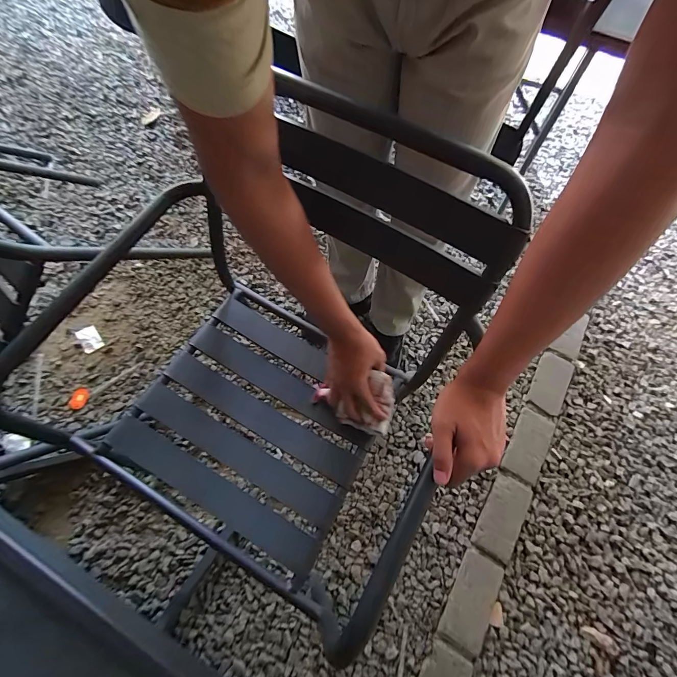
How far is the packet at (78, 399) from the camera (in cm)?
103.5
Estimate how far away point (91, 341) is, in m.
1.090
